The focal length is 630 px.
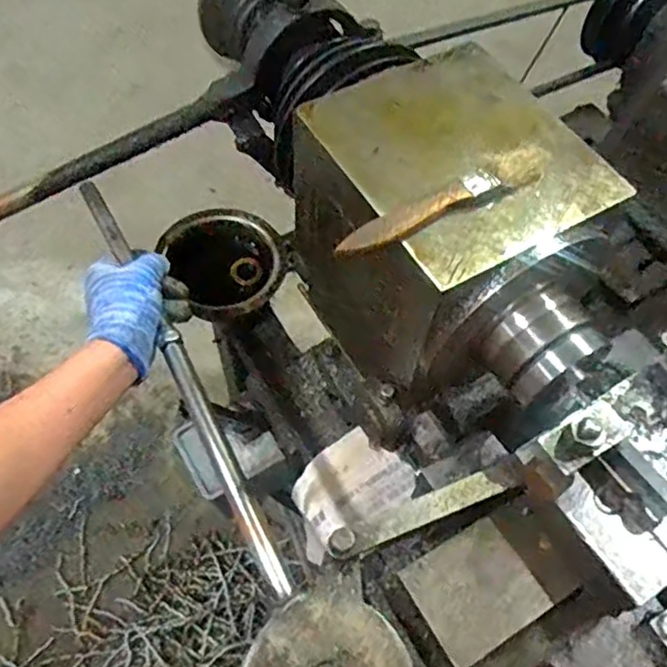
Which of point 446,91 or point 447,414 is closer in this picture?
point 446,91

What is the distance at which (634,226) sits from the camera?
24.12 inches

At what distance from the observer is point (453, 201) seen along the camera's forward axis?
383mm

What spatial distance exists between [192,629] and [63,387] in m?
0.886

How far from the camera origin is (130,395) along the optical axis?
1419 mm

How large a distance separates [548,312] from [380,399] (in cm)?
15.4

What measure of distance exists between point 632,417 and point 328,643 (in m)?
0.250

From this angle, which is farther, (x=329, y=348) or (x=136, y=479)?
(x=136, y=479)

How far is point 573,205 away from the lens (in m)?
0.390

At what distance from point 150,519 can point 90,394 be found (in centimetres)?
95.8

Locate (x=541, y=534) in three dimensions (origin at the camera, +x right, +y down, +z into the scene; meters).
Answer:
(0.141, 0.136, 0.428)

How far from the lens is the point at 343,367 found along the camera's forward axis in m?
0.647

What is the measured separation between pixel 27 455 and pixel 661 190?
55.6 centimetres

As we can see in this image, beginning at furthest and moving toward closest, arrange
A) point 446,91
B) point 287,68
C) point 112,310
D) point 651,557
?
point 287,68
point 112,310
point 446,91
point 651,557

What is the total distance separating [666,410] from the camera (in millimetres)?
434

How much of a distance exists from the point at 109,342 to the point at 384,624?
0.274m

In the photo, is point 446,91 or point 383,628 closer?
point 383,628

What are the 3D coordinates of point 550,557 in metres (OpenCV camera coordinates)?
(0.144, 0.149, 0.423)

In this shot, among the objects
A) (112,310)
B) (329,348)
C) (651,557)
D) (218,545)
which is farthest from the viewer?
(218,545)

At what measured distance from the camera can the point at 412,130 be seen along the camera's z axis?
0.424 m

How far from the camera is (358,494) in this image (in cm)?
59.1

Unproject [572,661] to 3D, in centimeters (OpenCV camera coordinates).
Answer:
(15.3, 21.0, 40.6)

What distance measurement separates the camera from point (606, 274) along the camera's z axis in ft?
1.997
